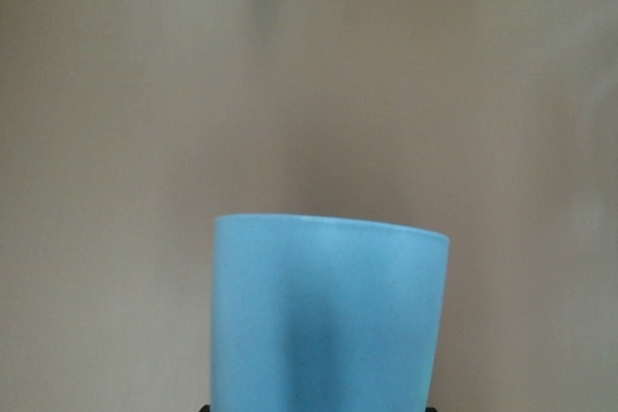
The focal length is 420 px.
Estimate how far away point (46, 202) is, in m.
0.436
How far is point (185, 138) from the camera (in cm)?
47.7
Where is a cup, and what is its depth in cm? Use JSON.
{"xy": [326, 304], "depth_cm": 10.3}
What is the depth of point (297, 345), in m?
0.105
